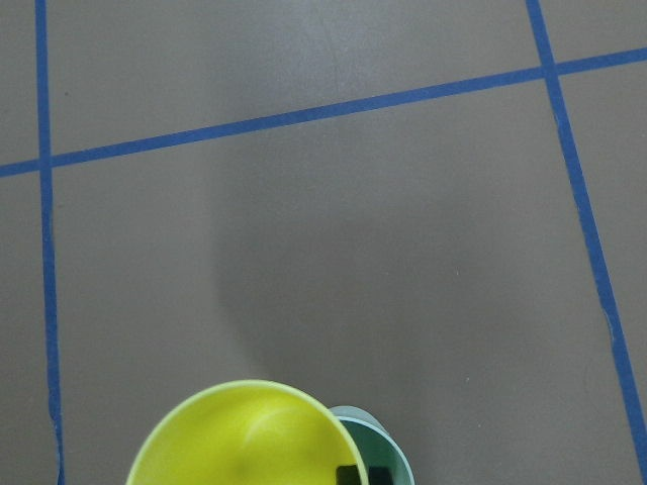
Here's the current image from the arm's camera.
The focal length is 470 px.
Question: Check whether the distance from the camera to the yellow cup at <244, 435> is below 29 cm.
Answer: yes

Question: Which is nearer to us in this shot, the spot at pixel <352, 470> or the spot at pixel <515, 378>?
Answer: the spot at pixel <352, 470>

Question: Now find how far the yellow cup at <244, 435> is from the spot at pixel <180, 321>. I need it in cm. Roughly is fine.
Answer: 16 cm

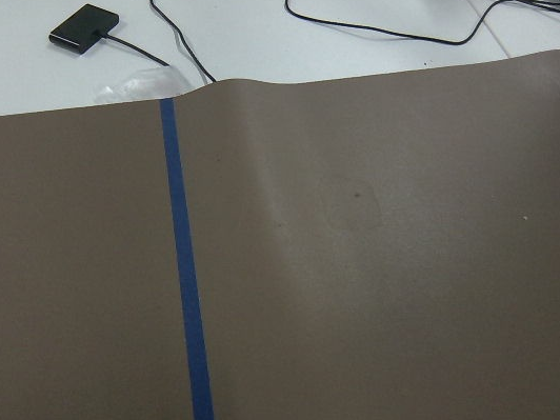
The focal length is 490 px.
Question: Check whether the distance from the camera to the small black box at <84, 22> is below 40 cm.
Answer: no

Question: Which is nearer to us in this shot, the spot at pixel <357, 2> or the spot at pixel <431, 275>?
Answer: the spot at pixel <431, 275>

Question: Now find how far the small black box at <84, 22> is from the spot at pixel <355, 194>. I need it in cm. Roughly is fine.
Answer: 42 cm

